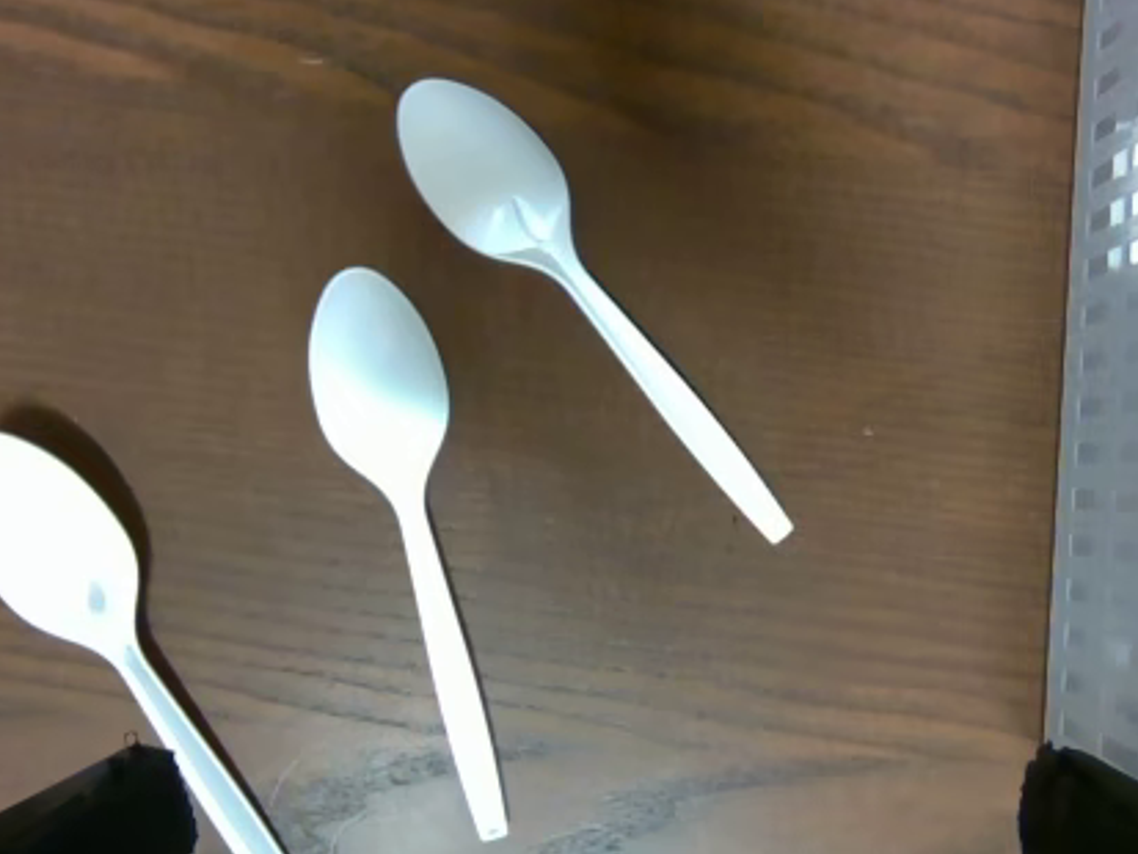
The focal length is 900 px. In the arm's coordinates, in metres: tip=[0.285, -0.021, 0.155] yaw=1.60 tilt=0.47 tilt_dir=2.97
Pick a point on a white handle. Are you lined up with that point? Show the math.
White handle: at (450, 657)
Spot straight below the gripper: (532, 599)
Gap right in the picture ≈ -0.023 m
Gap up in the picture ≈ -0.016 m
Picture right, in the arm's axes = (cos(yaw), sin(yaw)) = (cos(1.60), sin(1.60)) = (-0.029, 1.000)
Picture up, in the arm's axes = (-sin(yaw), cos(yaw)) = (-1.000, -0.029)
Move = gap right × picture right + gap up × picture up = -0.023 × (-0.029, 1.000) + (-0.016) × (-1.000, -0.029) = (0.017, -0.023) m
Target = tip + move = (0.285, -0.021) + (0.017, -0.023) = (0.302, -0.044) m
Distance to move = √(0.017² + (-0.023)²) = 0.029 m
Lined up (within 0.02 m)? 0.029 ≥ 0.02, so no
